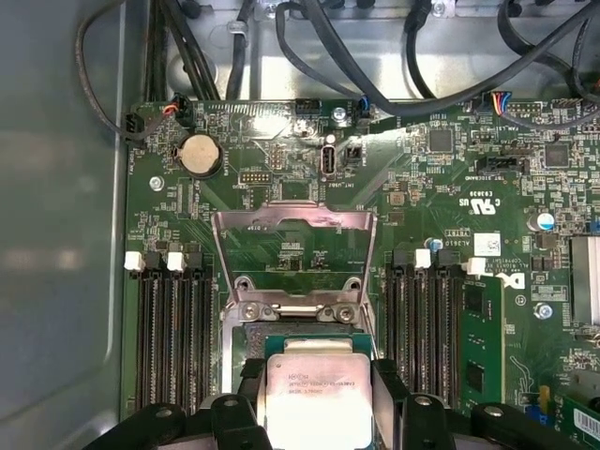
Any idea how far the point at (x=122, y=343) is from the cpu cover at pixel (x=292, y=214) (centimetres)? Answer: 10.9 cm
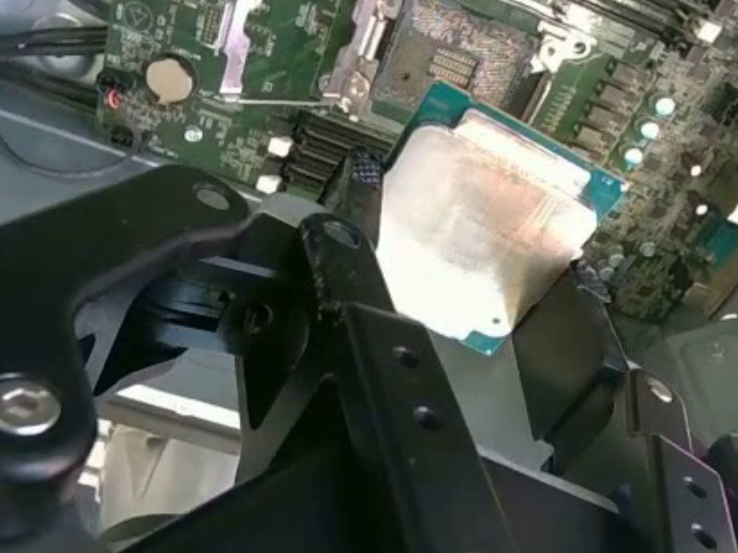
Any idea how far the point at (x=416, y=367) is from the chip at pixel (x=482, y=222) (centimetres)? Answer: 6.4 cm
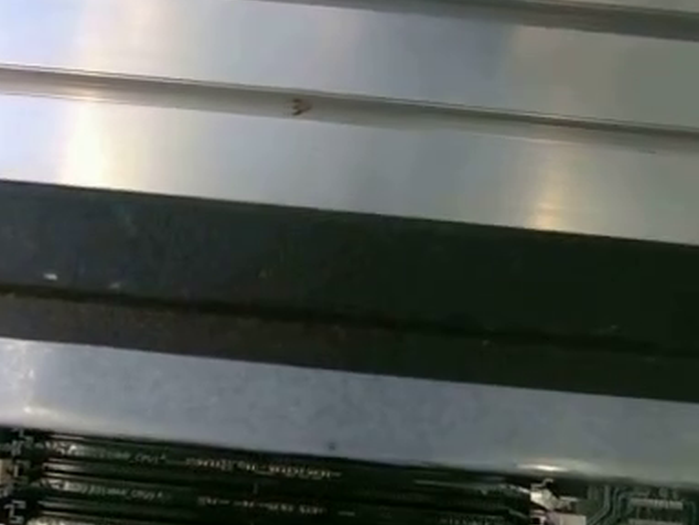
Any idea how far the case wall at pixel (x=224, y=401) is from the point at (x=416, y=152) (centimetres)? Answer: 20.0 cm
